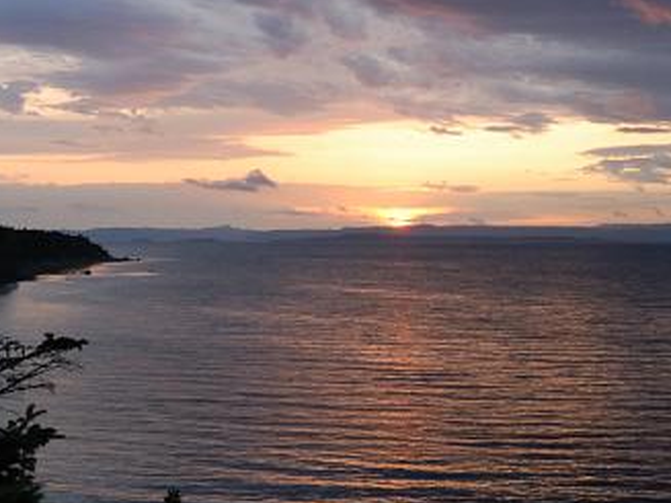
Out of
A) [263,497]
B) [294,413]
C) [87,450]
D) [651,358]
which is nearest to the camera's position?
[263,497]

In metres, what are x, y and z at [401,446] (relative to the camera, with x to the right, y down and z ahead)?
(3.17, 9.18, 46.60)

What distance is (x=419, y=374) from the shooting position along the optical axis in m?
71.1

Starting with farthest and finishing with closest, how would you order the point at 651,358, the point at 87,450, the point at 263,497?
the point at 651,358 → the point at 87,450 → the point at 263,497

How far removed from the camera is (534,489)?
3795cm

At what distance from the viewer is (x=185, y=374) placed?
71.4 meters

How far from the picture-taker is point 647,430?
48406mm

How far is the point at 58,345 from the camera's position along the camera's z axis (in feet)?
53.4

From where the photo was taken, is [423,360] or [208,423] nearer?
[208,423]

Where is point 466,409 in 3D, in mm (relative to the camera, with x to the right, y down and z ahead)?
(7631, 9175, 56610)

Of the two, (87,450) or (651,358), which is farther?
(651,358)

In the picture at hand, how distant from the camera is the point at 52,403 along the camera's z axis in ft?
199

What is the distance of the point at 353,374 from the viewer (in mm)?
71525

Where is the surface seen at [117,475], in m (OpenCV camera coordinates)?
(-8.57, 9.04, 42.21)

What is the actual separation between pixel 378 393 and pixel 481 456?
1930cm

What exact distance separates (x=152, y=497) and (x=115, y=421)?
53.3ft

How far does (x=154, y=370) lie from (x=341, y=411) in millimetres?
21743

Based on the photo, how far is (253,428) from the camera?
51.8 metres

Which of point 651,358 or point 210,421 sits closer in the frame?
point 210,421

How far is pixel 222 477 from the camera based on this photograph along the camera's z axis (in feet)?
135

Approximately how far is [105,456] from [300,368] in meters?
30.1

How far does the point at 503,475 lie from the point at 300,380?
96.2 feet

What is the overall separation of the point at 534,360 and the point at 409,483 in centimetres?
4046
